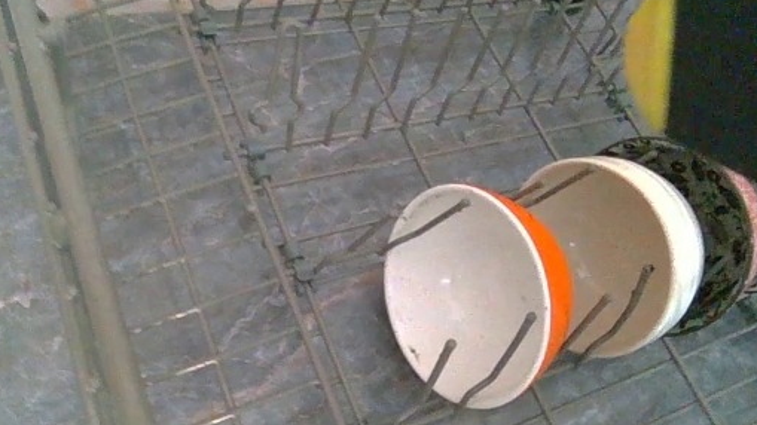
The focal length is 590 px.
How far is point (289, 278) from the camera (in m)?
0.375
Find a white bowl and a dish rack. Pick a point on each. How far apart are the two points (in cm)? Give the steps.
White bowl: pixel (622, 217), depth ~ 30.4 cm
Dish rack: pixel (235, 101), depth ~ 41.5 cm
Offset across the image ~ 23.8 cm
Depth offset = 41.5 - 30.4 = 11.1 cm
Total distance = sqrt(offset across the image**2 + depth offset**2) = sqrt(23.8**2 + 11.1**2) = 26.3 cm
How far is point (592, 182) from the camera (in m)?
0.314
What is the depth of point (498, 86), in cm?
49.3
